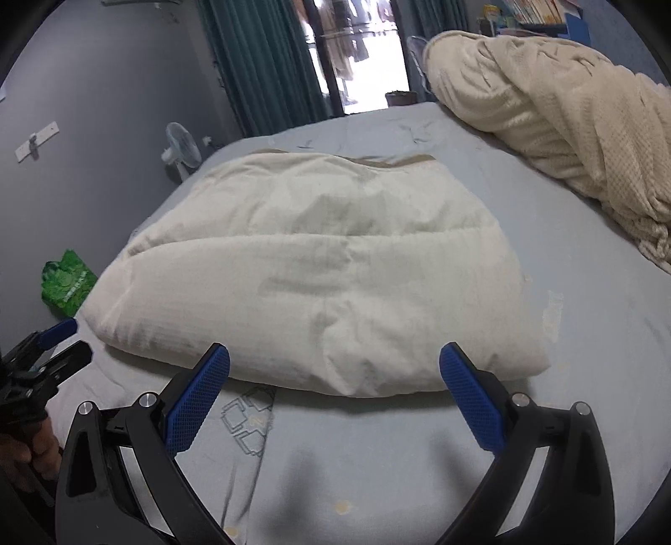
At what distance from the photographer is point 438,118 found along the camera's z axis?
0.72 m

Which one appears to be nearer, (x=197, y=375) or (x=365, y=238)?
(x=197, y=375)

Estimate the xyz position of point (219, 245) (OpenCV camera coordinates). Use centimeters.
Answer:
(-9.9, -2.6, 20.4)

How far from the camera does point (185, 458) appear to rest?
0.550 ft

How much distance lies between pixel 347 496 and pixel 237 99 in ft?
9.09

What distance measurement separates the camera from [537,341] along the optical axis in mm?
133

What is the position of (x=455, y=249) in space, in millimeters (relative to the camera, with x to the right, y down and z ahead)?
(88, -19, 176)

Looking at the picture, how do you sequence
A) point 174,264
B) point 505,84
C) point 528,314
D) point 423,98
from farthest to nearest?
point 423,98
point 505,84
point 174,264
point 528,314

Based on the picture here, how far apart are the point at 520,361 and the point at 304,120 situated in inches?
100.75

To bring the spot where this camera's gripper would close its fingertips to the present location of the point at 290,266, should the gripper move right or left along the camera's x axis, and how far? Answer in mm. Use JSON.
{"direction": "left", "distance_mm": 35}

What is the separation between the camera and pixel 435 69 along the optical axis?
638 millimetres

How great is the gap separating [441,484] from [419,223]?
0.21 m

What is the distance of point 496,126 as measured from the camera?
49.2 centimetres

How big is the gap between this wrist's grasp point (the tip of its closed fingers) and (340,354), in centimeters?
4.4

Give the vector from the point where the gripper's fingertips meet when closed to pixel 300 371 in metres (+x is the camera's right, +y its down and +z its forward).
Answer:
(-0.026, 0.029, 0.039)

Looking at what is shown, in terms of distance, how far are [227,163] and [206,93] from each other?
8.553 ft

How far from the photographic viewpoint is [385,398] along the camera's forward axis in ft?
0.62

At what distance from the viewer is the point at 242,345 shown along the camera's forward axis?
0.17m

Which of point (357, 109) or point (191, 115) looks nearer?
point (191, 115)

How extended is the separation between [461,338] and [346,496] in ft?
0.46

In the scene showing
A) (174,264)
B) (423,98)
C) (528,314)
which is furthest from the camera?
(423,98)

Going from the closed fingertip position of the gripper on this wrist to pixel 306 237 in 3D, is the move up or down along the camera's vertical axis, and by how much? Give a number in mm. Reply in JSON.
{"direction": "up", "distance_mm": 67}

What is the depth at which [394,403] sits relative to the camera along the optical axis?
0.18m

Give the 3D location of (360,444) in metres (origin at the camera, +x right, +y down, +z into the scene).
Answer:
(0.018, 0.129, 0.167)

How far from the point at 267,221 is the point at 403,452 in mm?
219

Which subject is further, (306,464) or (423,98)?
(423,98)

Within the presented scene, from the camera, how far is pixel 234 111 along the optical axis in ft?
6.55
